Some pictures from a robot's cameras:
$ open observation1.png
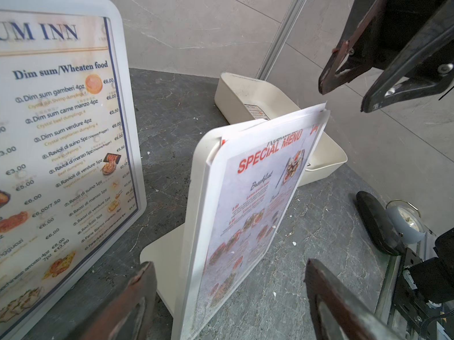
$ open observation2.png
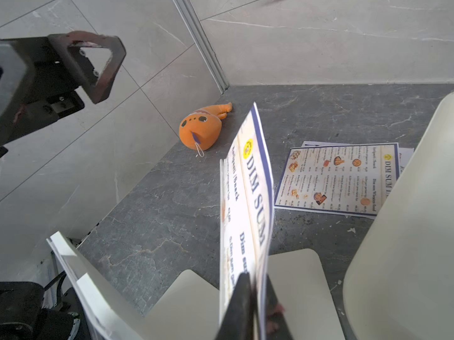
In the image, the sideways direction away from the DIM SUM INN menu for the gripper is left.
